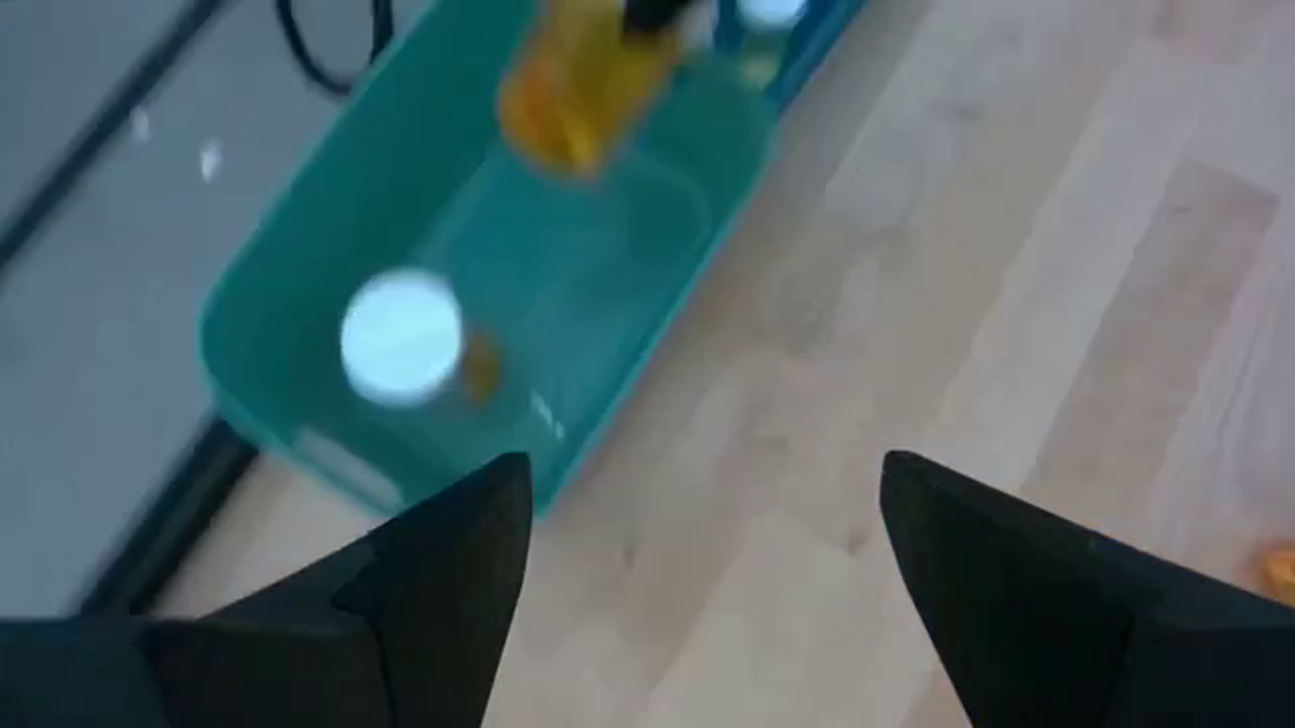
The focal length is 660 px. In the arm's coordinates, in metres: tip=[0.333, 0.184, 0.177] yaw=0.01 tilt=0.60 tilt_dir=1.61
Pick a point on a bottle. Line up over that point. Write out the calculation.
Bottle: at (599, 53)
Spot straight below the gripper: (685, 517)
Offset right in the image ≈ -0.027 m
Offset up in the image ≈ 0.129 m
Image right, in the arm's axes = (cos(yaw), sin(yaw)) = (cos(0.01), sin(0.01)) = (1.000, 0.010)
Image up, in the arm's axes = (-sin(yaw), cos(yaw)) = (-0.010, 1.000)
Move = offset right · image right + offset up · image up = -0.027 · (1.000, 0.010) + 0.129 · (-0.010, 1.000) = (-0.028, 0.129) m
Target = tip + move = (0.333, 0.184) + (-0.028, 0.129) = (0.305, 0.313) m
Length of the move = √((-0.028)² + 0.129²) = 0.132 m
Already lined up (within 0.02 m)? 0.132 ≥ 0.02, so no
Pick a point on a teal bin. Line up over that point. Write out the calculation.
Teal bin: at (569, 259)
Spot straight below the gripper: (685, 517)
Offset right in the image ≈ -0.054 m
Offset up in the image ≈ 0.119 m
Image right, in the arm's axes = (cos(yaw), sin(yaw)) = (cos(0.01), sin(0.01)) = (1.000, 0.010)
Image up, in the arm's axes = (-sin(yaw), cos(yaw)) = (-0.010, 1.000)
Move = offset right · image right + offset up · image up = -0.054 · (1.000, 0.010) + 0.119 · (-0.010, 1.000) = (-0.055, 0.118) m
Target = tip + move = (0.333, 0.184) + (-0.055, 0.118) = (0.278, 0.302) m
Length of the move = √((-0.055)² + 0.118²) = 0.130 m
Already lined up (within 0.02 m)? 0.130 ≥ 0.02, so no
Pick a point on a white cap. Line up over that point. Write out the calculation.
White cap: at (401, 324)
Spot straight below the gripper: (685, 517)
Offset right in the image ≈ -0.103 m
Offset up in the image ≈ 0.066 m
Image right, in the arm's axes = (cos(yaw), sin(yaw)) = (cos(0.01), sin(0.01)) = (1.000, 0.010)
Image up, in the arm's axes = (-sin(yaw), cos(yaw)) = (-0.010, 1.000)
Move = offset right · image right + offset up · image up = -0.103 · (1.000, 0.010) + 0.066 · (-0.010, 1.000) = (-0.104, 0.065) m
Target = tip + move = (0.333, 0.184) + (-0.104, 0.065) = (0.229, 0.249) m
Length of the move = √((-0.104)² + 0.065²) = 0.123 m
Already lined up (within 0.02 m)? 0.123 ≥ 0.02, so no
